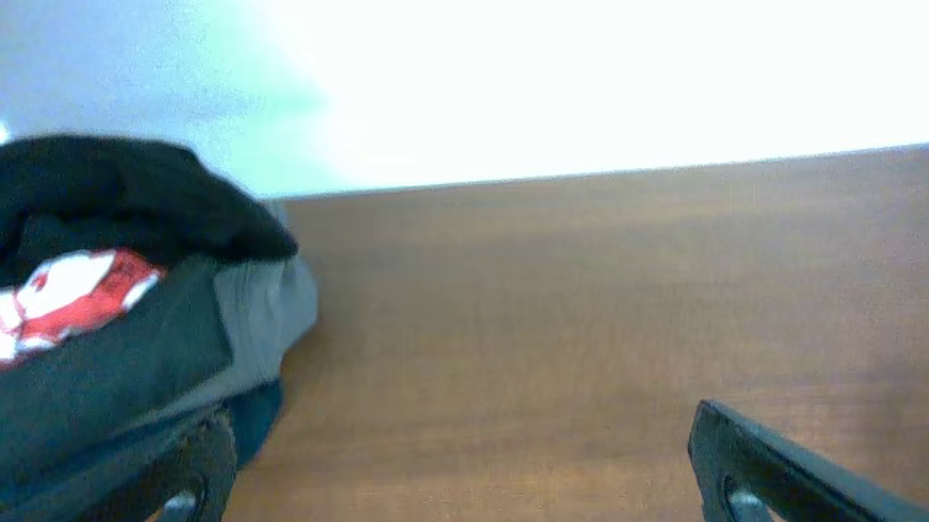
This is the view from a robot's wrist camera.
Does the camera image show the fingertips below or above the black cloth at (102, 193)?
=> The fingertips appear below the black cloth at (102, 193) in the camera image.
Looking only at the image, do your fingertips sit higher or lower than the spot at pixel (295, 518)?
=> The fingertips are higher in the image.
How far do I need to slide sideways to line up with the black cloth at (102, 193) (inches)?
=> The sideways correction needed to align the end effector with the black cloth at (102, 193) is 8.7in to the left.
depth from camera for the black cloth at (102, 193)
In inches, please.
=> The black cloth at (102, 193) appears at a camera distance of 11.2in.
